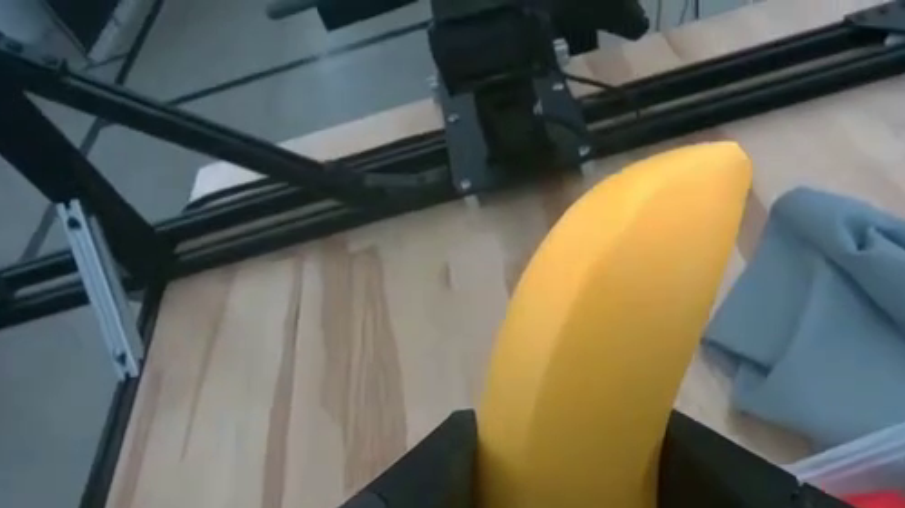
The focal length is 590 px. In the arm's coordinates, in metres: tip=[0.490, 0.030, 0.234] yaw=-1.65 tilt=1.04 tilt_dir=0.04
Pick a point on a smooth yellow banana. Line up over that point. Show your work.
Smooth yellow banana: at (606, 380)
Where the gripper would land: (565, 430)
Offset right in the picture ≈ 0.008 m
Offset up in the picture ≈ -0.005 m (measured in the arm's xy plane; from this camera angle, the point appears above the landing spot)
Picture right, in the arm's axes = (cos(yaw), sin(yaw)) = (cos(-1.65), sin(-1.65)) = (-0.079, -0.997)
Picture up, in the arm's axes = (-sin(yaw), cos(yaw)) = (0.997, -0.079)
Move = offset right × picture right + offset up × picture up = 0.008 × (-0.079, -0.997) + (-0.005) × (0.997, -0.079) = (-0.006, -0.008) m
New position = tip + move = (0.490, 0.030) + (-0.006, -0.008) = (0.484, 0.022) m
Length of the move = √((-0.006)² + (-0.008)²) = 0.010 m
Lined up already (within 0.02 m)? 0.010 < 0.02, so yes
